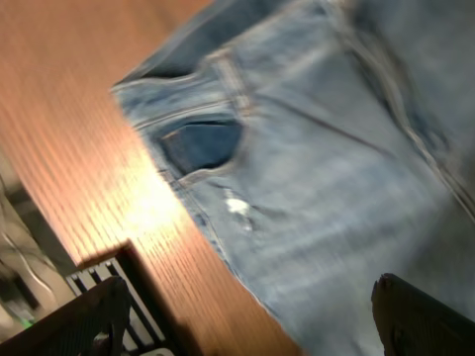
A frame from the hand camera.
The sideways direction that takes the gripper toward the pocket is left.
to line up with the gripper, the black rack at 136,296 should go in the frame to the right.
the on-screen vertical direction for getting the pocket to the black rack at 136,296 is down
